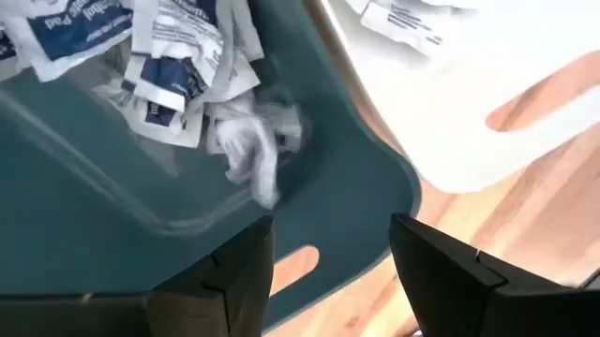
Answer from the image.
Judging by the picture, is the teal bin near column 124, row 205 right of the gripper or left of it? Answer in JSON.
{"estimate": "left"}
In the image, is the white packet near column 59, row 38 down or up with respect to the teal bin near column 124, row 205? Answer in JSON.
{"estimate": "up"}
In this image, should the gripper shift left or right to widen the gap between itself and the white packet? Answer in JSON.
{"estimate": "right"}
